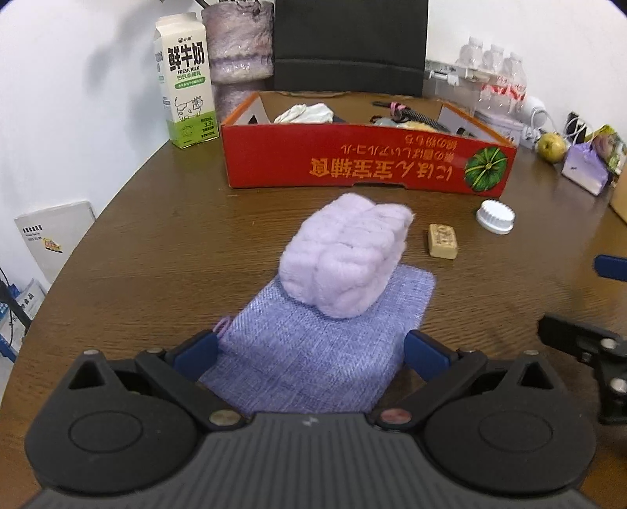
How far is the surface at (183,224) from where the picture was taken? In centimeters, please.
25.2 cm

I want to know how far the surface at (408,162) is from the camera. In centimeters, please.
27.6 cm

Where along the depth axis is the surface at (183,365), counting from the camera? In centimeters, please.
10.1 cm

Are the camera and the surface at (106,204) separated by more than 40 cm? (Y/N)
Y

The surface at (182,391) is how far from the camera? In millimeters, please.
68 mm

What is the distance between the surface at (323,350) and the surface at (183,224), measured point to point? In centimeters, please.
18.1 cm

